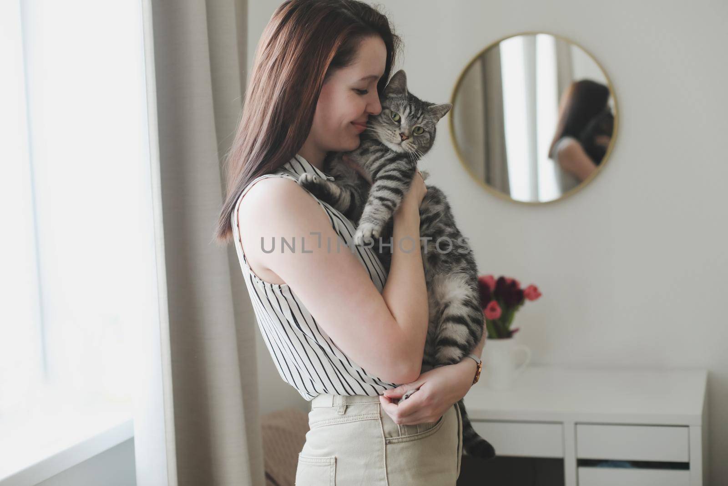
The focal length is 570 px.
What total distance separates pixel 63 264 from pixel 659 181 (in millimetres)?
2207

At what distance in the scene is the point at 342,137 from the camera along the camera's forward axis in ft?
3.60

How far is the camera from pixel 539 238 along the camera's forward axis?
247 cm

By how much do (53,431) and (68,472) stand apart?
0.13 meters

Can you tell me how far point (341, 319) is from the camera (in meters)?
0.88

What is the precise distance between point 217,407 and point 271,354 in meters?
0.64

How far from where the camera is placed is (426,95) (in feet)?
8.39

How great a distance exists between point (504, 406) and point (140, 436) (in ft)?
3.88

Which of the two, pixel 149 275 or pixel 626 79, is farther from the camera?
pixel 626 79

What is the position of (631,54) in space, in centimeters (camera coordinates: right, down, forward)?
(110, -78, 233)

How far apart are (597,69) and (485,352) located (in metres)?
1.25

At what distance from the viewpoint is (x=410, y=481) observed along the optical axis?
962 mm

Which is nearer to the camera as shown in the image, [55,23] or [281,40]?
[281,40]

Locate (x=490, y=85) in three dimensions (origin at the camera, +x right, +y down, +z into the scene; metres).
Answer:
(0.55, -0.68, 2.46)

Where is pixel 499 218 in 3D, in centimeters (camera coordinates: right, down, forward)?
(60, -11, 251)

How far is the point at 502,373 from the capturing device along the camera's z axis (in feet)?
7.12

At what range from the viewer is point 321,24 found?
1.00 meters

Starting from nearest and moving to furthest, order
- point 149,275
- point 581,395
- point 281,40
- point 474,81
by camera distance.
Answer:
1. point 281,40
2. point 149,275
3. point 581,395
4. point 474,81

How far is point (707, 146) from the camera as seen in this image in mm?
2281

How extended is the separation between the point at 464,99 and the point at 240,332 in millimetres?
1425

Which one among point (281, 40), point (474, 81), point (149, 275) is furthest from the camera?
point (474, 81)

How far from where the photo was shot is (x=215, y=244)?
1.59 m

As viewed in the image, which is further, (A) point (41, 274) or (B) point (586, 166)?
(B) point (586, 166)
